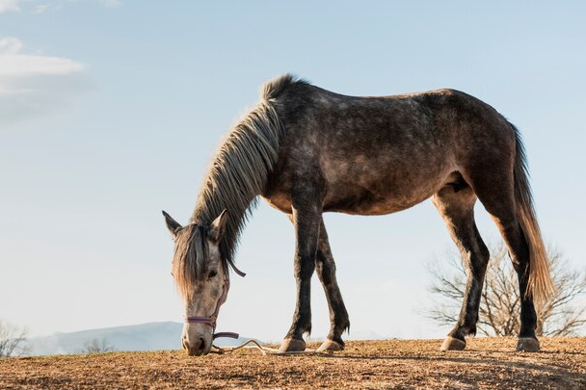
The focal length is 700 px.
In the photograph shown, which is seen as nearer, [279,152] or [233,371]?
[233,371]

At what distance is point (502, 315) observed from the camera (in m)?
26.0

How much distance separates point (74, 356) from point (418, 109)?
5.59m

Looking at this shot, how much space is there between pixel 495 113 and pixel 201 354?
5.65 meters

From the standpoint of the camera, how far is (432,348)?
9.69 metres

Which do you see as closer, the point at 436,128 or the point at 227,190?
the point at 227,190

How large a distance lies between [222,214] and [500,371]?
3.17 meters

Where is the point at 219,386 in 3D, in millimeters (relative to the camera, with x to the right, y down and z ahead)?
(-581, 1511, 5538)

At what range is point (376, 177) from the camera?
8.78 meters

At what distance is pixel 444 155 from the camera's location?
935 cm

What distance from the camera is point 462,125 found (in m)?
9.64

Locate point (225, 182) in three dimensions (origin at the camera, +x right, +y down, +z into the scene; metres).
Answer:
(-0.75, -0.14, 7.73)

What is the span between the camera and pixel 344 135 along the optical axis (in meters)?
8.65

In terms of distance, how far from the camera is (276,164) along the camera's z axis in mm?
8164

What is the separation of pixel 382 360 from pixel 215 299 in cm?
182

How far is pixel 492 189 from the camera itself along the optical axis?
9582 mm

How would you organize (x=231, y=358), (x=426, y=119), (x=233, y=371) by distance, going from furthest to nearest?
(x=426, y=119) > (x=231, y=358) > (x=233, y=371)

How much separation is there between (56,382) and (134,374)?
0.70 meters

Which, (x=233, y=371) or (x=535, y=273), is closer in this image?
(x=233, y=371)

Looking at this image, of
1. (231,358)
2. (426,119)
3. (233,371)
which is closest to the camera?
(233,371)

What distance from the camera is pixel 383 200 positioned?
29.5 feet

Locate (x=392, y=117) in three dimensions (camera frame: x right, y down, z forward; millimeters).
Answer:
(1294, -1013, 9101)

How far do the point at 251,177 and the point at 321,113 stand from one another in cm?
141
